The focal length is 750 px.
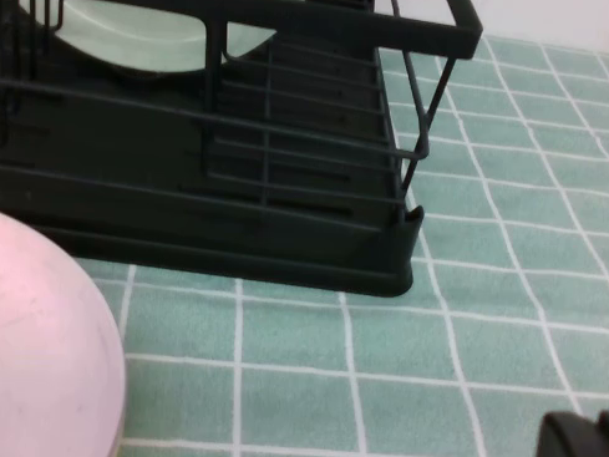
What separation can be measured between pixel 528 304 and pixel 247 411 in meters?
0.149

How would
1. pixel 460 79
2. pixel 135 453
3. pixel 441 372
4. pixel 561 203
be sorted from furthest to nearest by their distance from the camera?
pixel 460 79 > pixel 561 203 > pixel 441 372 > pixel 135 453

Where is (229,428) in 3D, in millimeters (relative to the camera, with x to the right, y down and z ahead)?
(-27, 73, 272)

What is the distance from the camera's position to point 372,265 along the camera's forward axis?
33.8cm

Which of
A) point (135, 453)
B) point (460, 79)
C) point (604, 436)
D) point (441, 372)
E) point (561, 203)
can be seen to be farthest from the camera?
point (460, 79)

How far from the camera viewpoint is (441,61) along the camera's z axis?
509mm

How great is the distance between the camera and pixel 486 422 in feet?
0.973

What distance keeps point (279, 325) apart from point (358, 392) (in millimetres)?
44

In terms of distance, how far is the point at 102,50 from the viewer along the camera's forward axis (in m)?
0.424

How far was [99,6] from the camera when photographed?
1.399 feet

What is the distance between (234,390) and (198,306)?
4.4cm

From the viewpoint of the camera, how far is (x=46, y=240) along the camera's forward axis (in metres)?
0.296

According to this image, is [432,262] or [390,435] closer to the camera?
[390,435]

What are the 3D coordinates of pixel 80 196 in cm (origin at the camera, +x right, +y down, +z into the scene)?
(-10.1, -1.5, 33.9)

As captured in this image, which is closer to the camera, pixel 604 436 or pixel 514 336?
pixel 604 436

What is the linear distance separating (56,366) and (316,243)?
5.06 inches

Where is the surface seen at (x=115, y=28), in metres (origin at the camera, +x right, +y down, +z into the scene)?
(-0.108, -0.115, 0.434)

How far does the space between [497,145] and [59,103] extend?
249 millimetres

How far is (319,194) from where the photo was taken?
37.0cm

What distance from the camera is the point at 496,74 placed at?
1.702 feet

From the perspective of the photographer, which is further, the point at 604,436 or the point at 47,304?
the point at 47,304

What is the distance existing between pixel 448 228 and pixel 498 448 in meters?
0.127

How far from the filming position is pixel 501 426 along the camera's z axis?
296mm
